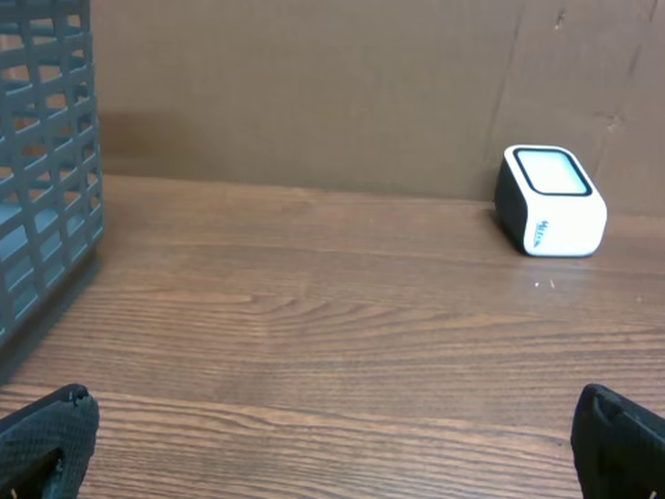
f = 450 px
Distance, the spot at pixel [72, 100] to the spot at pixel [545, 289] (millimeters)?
About 440 millimeters apart.
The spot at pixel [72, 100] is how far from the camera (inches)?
Its depth is about 12.5 inches.
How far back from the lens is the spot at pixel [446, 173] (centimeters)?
61.2 centimeters, roughly.
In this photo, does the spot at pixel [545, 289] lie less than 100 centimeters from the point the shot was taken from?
Yes
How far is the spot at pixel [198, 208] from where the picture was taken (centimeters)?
Its depth is about 55.6 centimeters.
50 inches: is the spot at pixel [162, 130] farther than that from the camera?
No
